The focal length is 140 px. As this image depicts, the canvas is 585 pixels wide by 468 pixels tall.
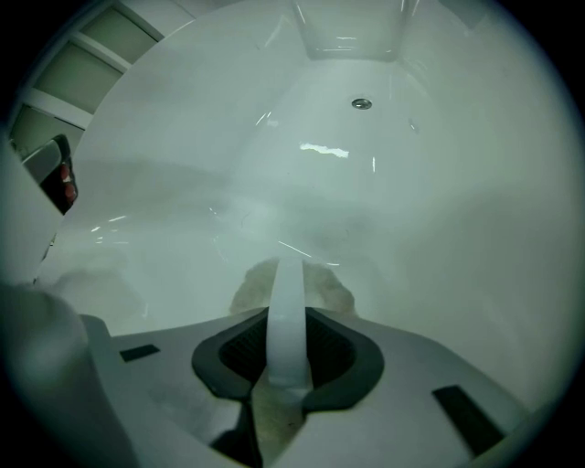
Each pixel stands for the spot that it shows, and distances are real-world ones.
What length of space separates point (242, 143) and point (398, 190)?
0.480 meters

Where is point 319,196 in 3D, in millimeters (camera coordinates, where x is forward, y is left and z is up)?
(317, -64, 105)

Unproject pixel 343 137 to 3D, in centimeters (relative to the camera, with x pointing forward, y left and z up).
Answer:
(31.6, -13.9, 28.1)

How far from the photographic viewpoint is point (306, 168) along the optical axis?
339mm

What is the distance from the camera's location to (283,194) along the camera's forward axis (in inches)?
13.67

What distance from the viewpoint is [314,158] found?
0.336 metres

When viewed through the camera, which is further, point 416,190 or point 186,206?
point 186,206

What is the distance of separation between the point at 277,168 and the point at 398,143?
331 millimetres

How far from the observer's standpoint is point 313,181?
328mm

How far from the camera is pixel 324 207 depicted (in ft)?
1.013

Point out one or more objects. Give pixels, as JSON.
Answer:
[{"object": "cloth", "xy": [331, 290]}, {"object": "drain", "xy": [363, 103]}]

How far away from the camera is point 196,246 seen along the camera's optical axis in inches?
13.45

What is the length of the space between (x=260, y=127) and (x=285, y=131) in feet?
0.360

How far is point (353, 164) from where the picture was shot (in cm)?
29.8

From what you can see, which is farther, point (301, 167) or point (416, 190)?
point (301, 167)

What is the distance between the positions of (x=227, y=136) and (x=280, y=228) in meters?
0.369

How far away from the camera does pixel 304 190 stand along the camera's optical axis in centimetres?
33.1
